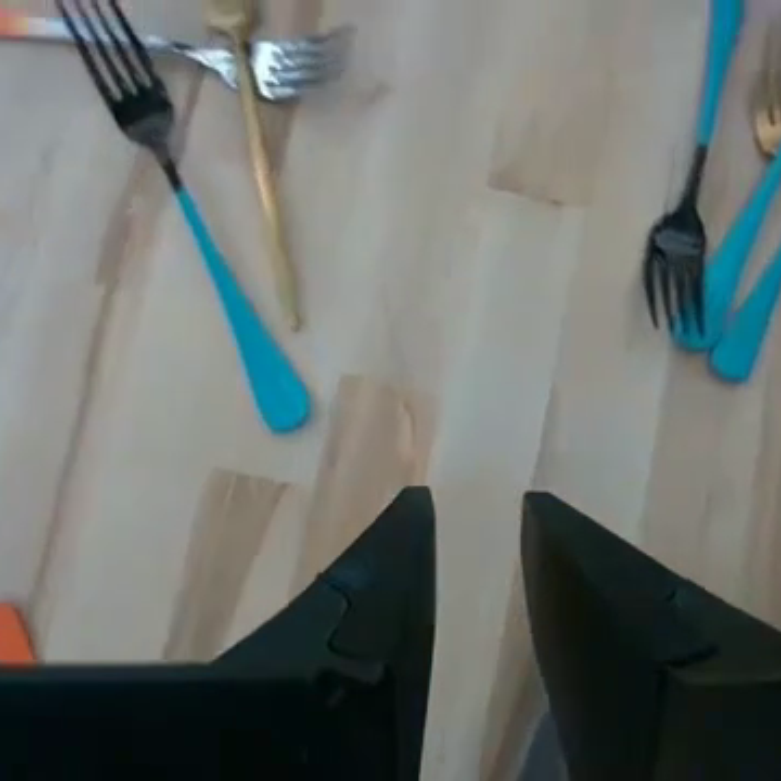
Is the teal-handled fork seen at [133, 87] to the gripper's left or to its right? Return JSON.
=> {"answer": "left"}
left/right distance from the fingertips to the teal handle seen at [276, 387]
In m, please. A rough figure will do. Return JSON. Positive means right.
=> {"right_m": -0.07}
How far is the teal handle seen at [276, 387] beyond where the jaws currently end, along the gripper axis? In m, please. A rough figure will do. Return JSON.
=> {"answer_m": 0.18}
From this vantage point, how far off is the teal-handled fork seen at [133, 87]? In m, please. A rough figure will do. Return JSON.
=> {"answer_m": 0.30}
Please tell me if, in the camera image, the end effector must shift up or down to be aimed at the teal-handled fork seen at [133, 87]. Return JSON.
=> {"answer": "up"}
